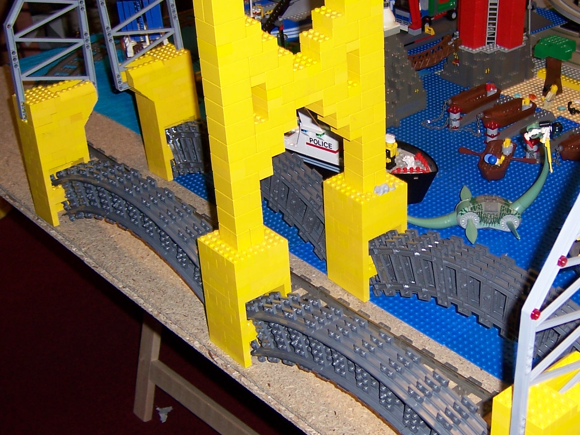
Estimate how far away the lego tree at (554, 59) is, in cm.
154.0
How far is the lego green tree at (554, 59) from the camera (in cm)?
154.0
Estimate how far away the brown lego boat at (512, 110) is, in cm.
147.1
